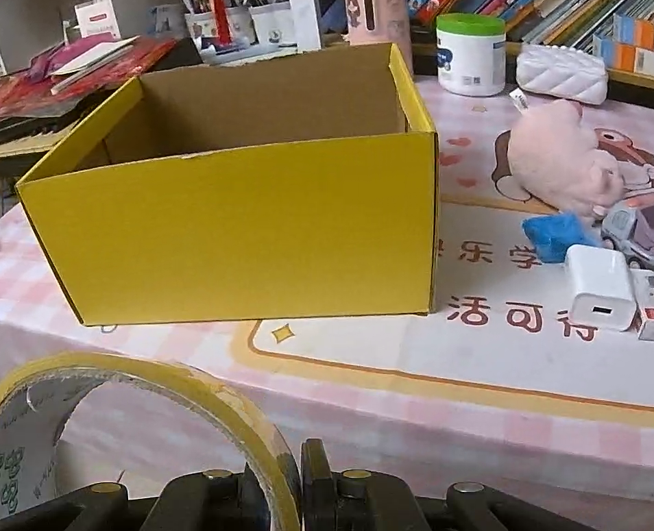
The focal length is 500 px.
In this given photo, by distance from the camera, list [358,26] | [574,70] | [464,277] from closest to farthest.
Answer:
[464,277]
[574,70]
[358,26]

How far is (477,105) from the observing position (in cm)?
61.1

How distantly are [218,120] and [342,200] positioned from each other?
250mm

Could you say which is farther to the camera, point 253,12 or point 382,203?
point 253,12

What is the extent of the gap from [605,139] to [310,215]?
0.434m

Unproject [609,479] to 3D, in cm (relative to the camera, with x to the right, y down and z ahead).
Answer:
(15.5, 10.9, 22.7)

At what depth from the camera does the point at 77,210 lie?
27.9 centimetres

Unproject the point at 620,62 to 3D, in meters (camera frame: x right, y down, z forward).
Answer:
(0.440, -0.314, 0.632)

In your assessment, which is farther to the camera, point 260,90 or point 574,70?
point 574,70

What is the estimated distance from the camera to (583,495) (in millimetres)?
238

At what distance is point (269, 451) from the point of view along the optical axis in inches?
3.70

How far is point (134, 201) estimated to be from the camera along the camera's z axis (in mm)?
278

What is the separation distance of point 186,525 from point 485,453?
0.214m

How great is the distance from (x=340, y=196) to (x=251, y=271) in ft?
0.247

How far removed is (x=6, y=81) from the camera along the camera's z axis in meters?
0.862

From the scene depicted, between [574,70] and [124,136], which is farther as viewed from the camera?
[574,70]

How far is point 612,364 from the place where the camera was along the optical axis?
27.1 centimetres

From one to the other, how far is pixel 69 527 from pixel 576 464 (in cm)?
24.7

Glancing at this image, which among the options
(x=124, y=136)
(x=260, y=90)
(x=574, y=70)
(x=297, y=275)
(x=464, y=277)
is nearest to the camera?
(x=297, y=275)

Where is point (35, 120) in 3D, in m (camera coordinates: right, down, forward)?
(-0.442, -0.238, 0.680)

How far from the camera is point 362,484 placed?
0.299ft

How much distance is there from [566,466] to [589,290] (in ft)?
0.361

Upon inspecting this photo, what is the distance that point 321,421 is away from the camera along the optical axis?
10.93 inches
